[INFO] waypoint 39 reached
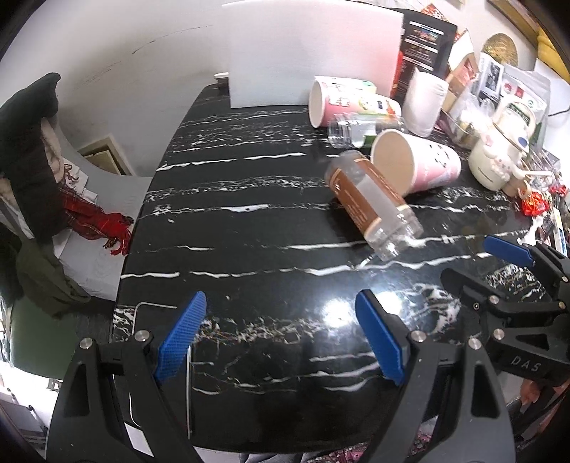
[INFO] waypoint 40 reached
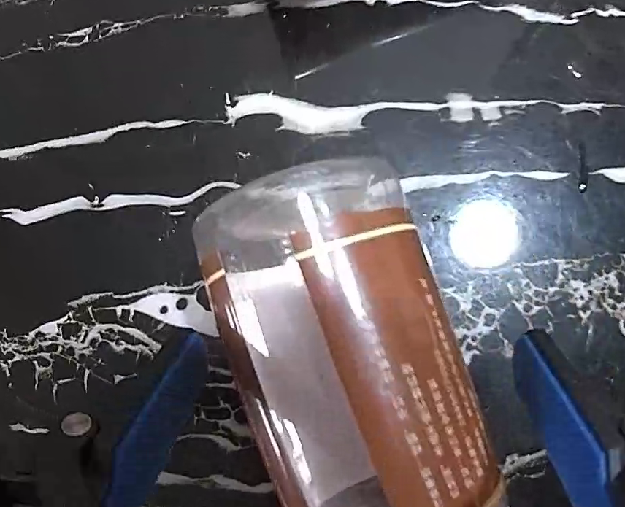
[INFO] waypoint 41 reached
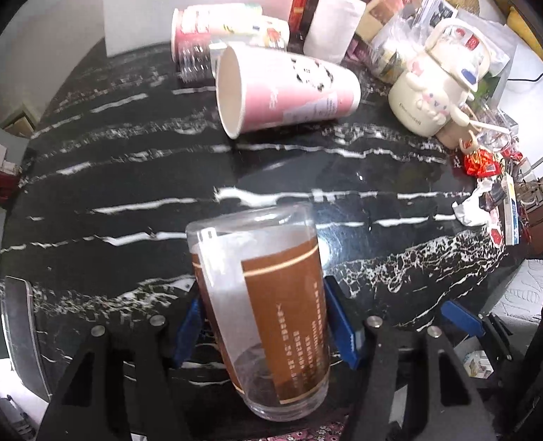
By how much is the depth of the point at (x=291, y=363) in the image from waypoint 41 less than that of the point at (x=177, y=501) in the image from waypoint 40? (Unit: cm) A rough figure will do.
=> 6 centimetres
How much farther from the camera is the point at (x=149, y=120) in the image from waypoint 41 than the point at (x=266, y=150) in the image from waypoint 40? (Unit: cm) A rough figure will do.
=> 3 centimetres
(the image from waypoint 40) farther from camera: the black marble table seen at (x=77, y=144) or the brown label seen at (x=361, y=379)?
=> the black marble table
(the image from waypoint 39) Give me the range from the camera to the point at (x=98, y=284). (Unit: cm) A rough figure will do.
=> 50 centimetres
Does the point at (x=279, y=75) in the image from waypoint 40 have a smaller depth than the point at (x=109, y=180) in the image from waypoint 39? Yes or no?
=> yes
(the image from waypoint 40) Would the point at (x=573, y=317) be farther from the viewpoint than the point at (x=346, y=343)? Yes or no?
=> yes
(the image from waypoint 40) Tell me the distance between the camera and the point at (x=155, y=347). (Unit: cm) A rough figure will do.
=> 16 centimetres
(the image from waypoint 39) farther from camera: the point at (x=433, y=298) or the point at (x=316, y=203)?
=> the point at (x=316, y=203)
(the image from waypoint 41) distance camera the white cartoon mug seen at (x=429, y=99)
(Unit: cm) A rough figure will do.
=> 18 centimetres
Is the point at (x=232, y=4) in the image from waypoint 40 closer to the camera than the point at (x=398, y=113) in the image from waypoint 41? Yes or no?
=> yes
